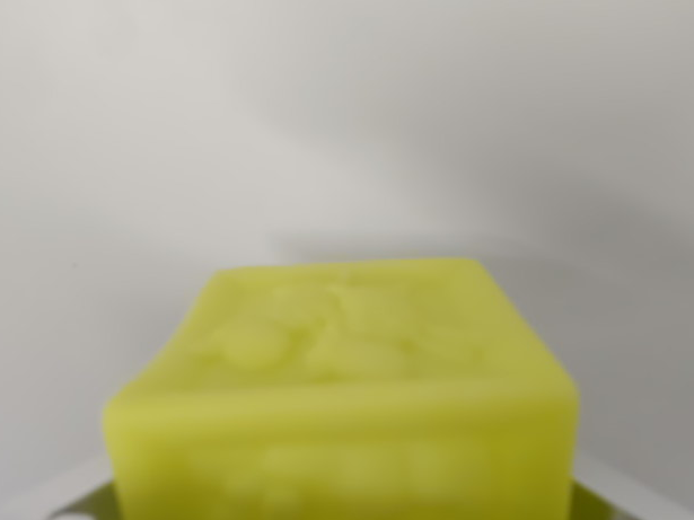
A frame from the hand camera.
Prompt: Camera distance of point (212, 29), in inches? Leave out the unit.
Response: 5.1

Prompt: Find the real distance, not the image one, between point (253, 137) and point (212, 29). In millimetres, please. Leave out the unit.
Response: 25

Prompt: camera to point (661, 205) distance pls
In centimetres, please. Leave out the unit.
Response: 14.0

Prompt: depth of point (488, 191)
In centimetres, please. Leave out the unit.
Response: 14.0

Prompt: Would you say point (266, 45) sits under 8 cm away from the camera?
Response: No

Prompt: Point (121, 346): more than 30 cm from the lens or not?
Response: No

